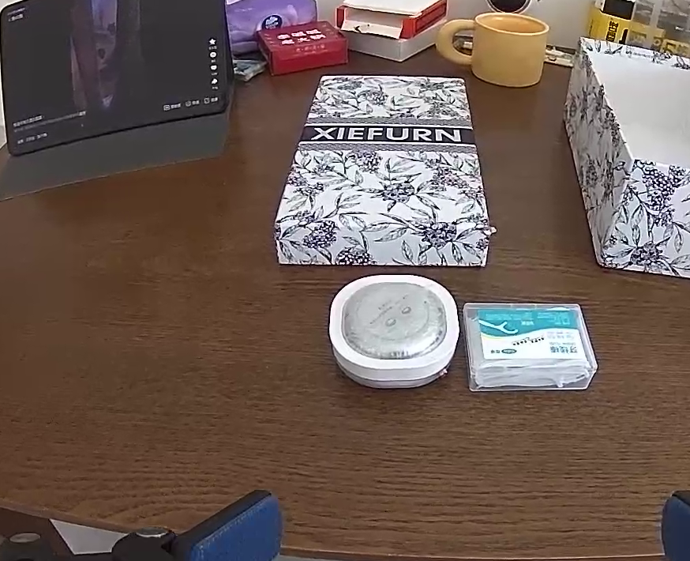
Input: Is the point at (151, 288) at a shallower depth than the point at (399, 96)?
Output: yes
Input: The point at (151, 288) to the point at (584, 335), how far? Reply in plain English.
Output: Going straight from the point at (151, 288) to the point at (584, 335) covers 32.7 centimeters.
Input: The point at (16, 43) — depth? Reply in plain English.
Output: From the viewpoint of this photo, the point at (16, 43) is 61.0 centimeters away.
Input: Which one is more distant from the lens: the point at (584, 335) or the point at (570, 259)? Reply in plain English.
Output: Of the point at (584, 335) and the point at (570, 259), the camera is farther from the point at (570, 259).
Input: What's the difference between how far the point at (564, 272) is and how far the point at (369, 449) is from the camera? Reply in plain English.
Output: Along the optical axis, the point at (564, 272) lies beyond the point at (369, 449) by 10.5 centimeters.
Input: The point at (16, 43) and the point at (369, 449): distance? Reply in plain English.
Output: Between the point at (16, 43) and the point at (369, 449), the distance is 64.5 centimeters.
